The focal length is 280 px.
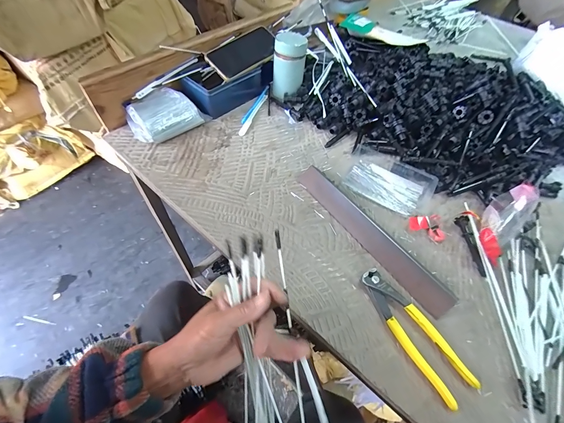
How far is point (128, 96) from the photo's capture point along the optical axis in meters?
0.527

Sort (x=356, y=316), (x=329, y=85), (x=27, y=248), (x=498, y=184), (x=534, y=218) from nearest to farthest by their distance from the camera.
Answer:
(x=356, y=316) → (x=534, y=218) → (x=498, y=184) → (x=329, y=85) → (x=27, y=248)

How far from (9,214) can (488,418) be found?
2000 millimetres

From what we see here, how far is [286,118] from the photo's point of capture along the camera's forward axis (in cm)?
59.1

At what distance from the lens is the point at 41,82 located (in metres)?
1.165

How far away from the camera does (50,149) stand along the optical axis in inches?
57.92

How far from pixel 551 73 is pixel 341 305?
0.648 metres

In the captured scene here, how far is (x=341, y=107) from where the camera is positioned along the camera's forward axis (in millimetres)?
566

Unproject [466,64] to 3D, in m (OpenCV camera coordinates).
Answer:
(0.396, -0.316, 0.604)

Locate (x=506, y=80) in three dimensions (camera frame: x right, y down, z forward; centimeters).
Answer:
(47.0, -27.5, 59.0)

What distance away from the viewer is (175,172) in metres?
0.483

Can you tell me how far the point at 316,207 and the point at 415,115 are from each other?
27.9cm

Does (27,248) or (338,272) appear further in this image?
(27,248)

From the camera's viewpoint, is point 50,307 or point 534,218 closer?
point 534,218

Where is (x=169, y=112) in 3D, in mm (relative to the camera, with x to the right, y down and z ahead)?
(-210, -186, 529)

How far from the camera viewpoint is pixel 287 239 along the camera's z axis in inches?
16.35

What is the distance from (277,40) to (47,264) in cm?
138.4

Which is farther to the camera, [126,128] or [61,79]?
[61,79]

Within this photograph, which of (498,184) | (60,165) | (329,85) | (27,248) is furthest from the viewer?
(60,165)

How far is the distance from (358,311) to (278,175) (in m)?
0.257

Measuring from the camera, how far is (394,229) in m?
0.444

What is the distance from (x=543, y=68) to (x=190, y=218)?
75.1 centimetres

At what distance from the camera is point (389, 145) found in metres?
0.550
